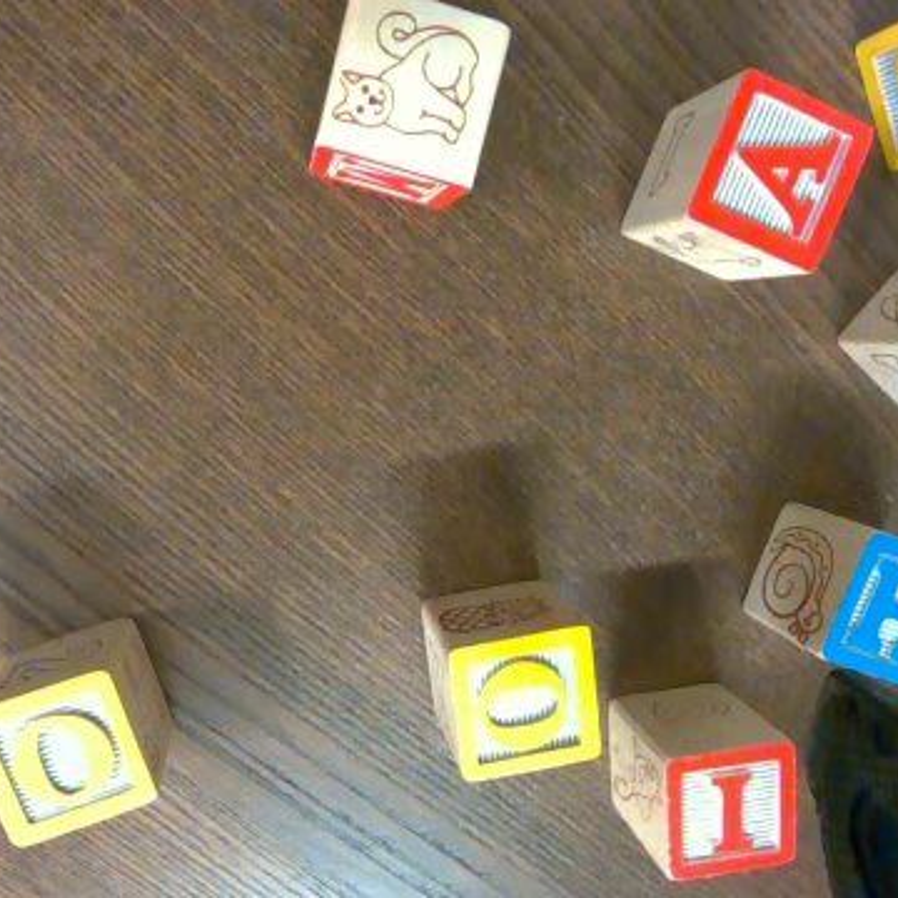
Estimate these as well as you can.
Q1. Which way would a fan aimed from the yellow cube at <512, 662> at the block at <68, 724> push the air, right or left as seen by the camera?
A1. left

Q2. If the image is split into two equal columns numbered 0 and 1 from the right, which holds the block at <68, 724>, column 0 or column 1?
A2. column 1

